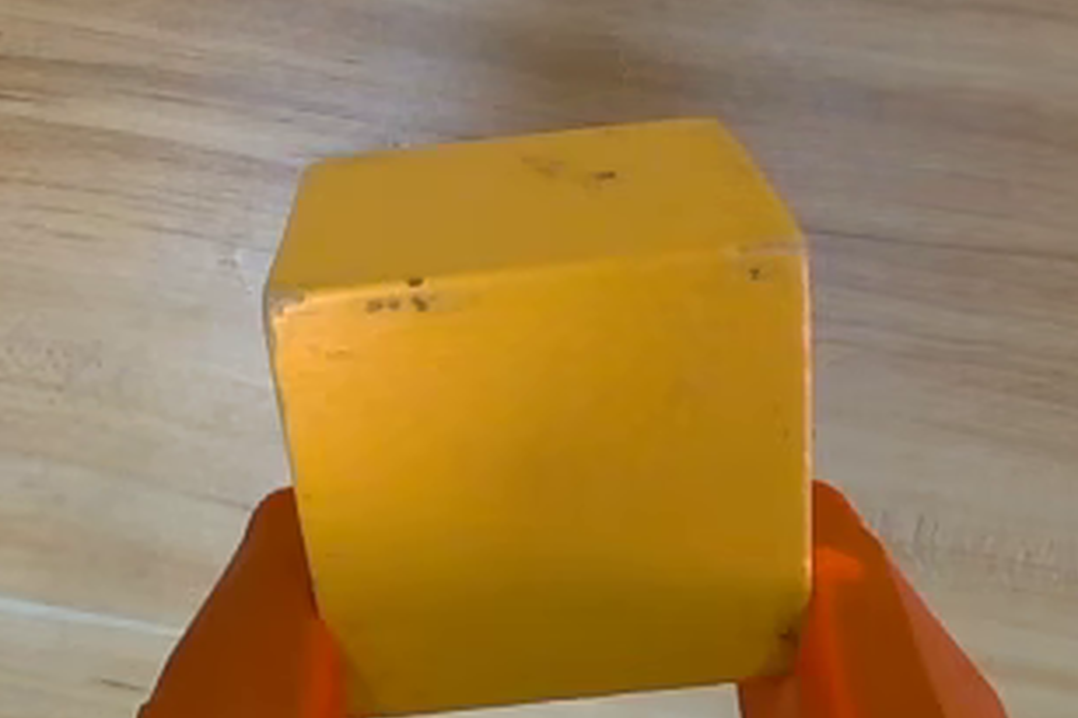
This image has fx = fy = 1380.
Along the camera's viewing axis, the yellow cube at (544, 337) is 11.1 cm out.
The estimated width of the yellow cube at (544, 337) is 4.3 cm.
